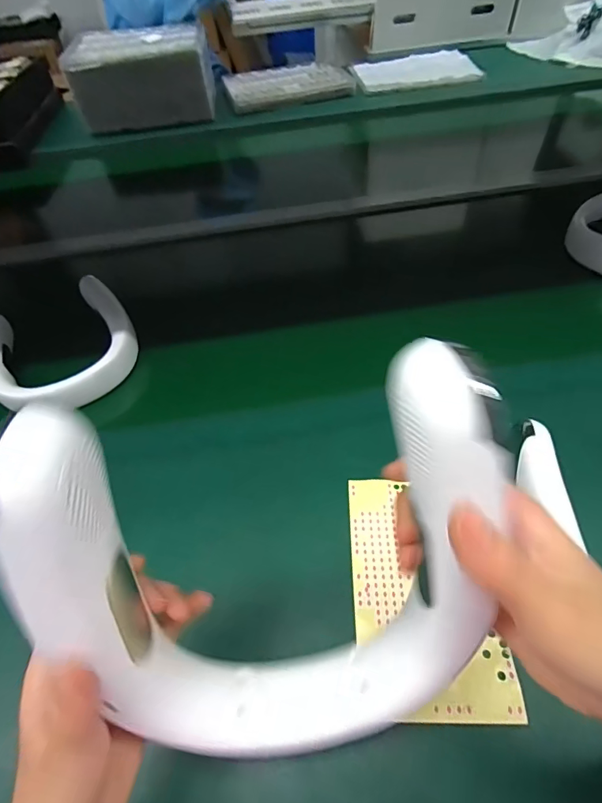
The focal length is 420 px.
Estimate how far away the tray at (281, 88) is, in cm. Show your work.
Endpoints: (227, 96), (352, 76)
True span ≈ 34.5 cm
Apparent span = sqrt((352 - 227)^2 + (96 - 76)^2) = 127 px
Depth = focal length * true span / apparent span = 420 * 34.5 / 127 = 114.1 cm
